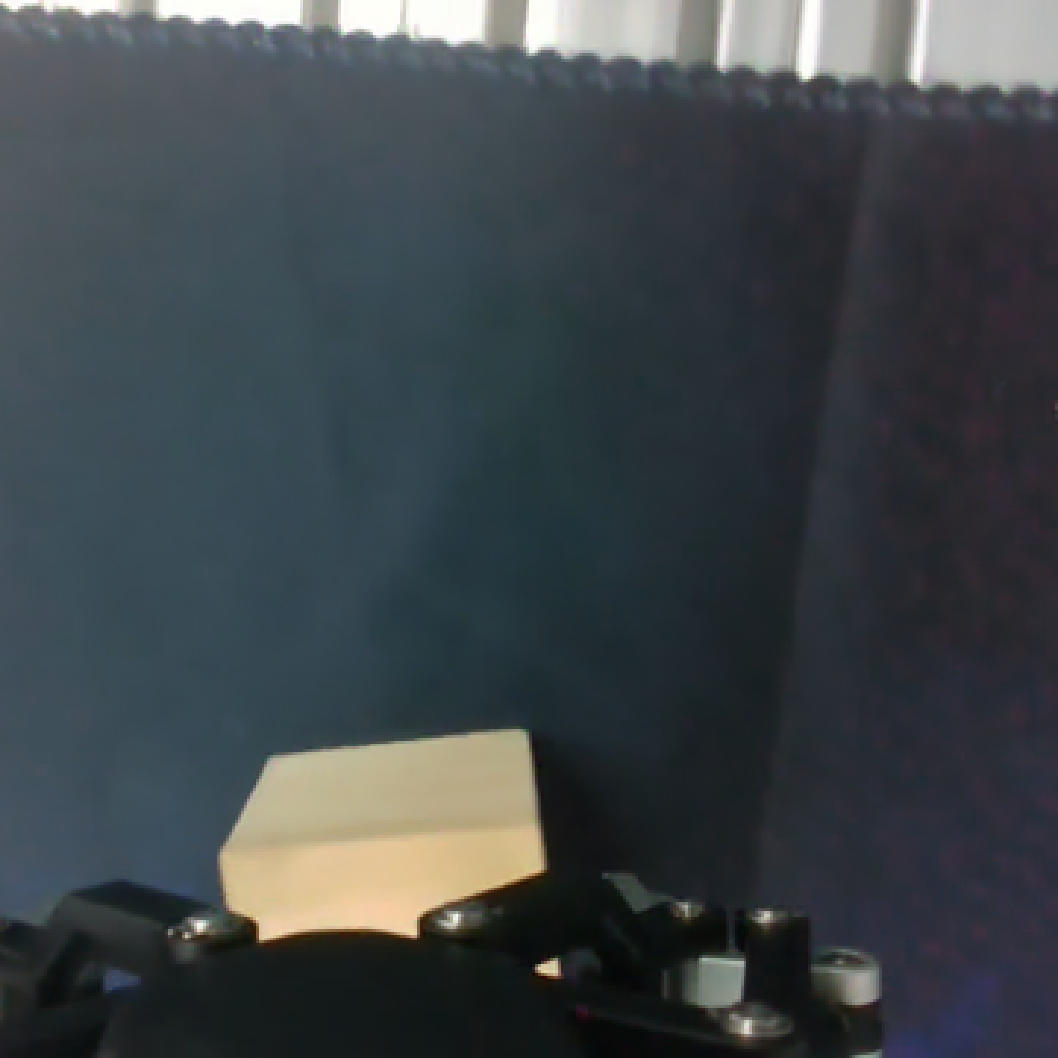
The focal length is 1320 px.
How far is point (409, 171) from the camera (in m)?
0.29
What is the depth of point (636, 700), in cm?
30.1
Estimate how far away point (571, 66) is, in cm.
28.3
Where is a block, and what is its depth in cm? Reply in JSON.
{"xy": [389, 827], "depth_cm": 25.7}
